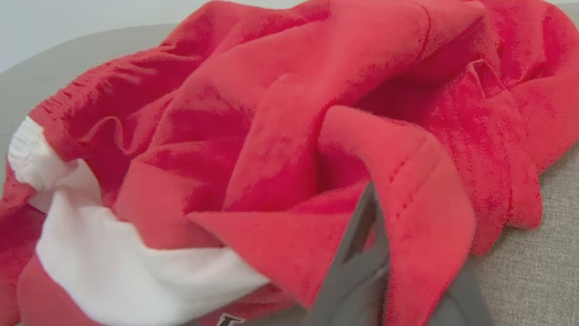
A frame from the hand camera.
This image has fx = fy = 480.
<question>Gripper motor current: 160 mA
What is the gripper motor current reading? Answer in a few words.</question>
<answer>160 mA</answer>
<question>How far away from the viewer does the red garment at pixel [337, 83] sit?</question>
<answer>In camera coordinates, the red garment at pixel [337, 83] has a depth of 0.143 meters.</answer>
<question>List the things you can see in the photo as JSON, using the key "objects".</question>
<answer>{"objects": ["red and white garment", "dark gripper fingers", "grey fabric surface"]}</answer>
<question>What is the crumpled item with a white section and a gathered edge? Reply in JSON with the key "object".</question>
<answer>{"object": "red and white garment"}</answer>
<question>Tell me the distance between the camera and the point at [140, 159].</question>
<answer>Seen from the camera, the point at [140, 159] lies at a depth of 0.179 meters.</answer>
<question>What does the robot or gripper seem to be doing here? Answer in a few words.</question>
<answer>Picking up or handling clothing</answer>
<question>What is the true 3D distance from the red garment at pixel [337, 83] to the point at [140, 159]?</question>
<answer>The vector from the red garment at pixel [337, 83] to the point at [140, 159] has a length of 0.075 meters.</answer>
